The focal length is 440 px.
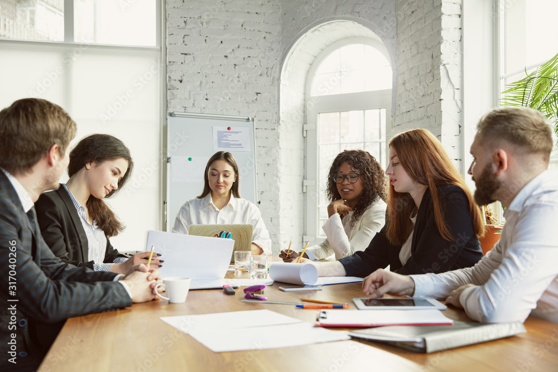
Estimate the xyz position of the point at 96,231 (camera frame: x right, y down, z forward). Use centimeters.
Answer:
(-84, 21, 204)

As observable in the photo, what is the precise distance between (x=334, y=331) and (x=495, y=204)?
8.83 feet

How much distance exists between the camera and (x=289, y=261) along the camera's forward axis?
2238 mm

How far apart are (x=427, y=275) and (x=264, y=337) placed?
2.14 feet

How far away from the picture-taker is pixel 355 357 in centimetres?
82

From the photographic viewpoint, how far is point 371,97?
14.3 ft

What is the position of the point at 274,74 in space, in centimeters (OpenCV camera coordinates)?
(-5, -113, 449)

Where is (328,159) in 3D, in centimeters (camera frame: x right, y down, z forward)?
(52, -27, 463)

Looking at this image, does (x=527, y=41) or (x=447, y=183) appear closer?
(x=447, y=183)

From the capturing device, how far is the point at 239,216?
319cm

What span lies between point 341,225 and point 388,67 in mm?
2300

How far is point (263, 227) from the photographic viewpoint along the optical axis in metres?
3.13

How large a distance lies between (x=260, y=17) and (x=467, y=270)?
147 inches

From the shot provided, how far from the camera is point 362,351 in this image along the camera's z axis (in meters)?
0.85

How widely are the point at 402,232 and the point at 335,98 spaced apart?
2.90 m

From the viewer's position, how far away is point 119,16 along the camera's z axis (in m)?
4.43

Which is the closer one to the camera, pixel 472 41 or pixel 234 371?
pixel 234 371

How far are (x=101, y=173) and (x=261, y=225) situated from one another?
1.35 m

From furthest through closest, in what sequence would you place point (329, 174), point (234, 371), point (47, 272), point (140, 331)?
point (329, 174) > point (47, 272) > point (140, 331) > point (234, 371)

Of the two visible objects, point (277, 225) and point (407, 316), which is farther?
point (277, 225)

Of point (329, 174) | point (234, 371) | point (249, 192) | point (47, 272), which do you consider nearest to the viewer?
point (234, 371)

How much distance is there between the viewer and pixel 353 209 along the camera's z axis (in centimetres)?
280

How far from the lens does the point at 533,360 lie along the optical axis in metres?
0.80
